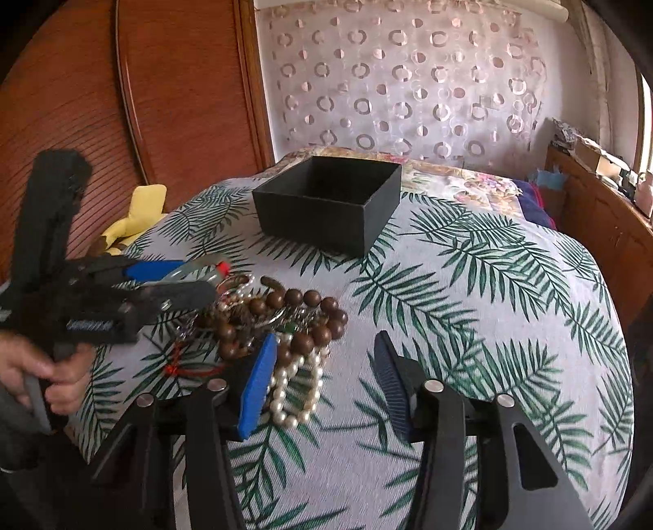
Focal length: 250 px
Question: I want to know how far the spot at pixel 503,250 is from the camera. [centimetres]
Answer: 22.7 centimetres

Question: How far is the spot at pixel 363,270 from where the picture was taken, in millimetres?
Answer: 225 millimetres

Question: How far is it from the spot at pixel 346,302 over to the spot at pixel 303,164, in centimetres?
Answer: 20.5 centimetres

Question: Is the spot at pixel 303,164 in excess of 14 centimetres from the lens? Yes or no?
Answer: yes

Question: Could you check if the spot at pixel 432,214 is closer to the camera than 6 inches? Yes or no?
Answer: no

